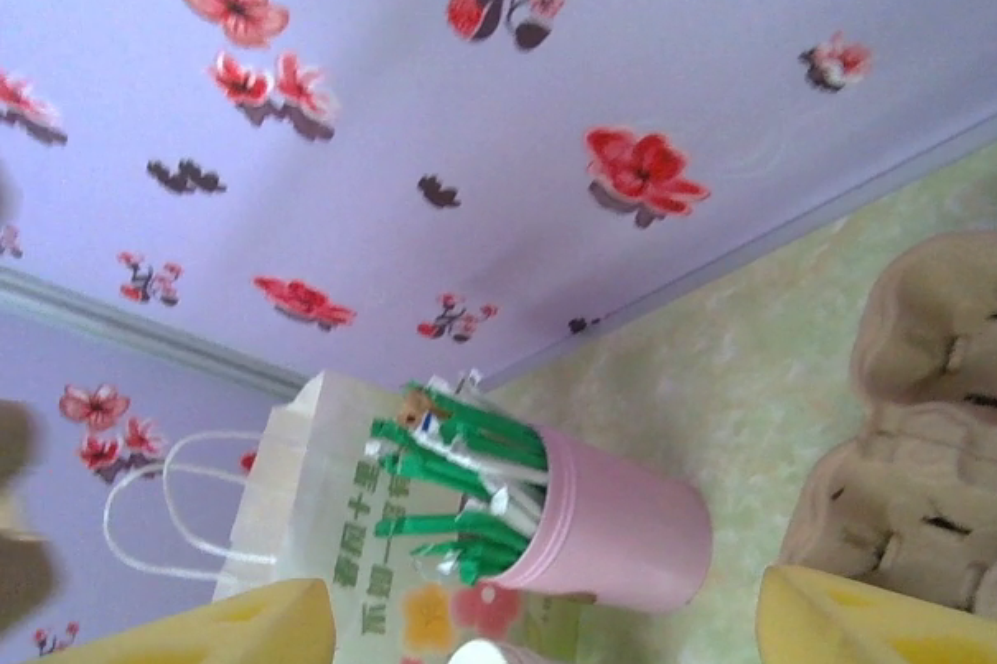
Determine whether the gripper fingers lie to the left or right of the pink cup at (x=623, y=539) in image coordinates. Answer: left
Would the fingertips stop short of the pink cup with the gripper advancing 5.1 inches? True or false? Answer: true
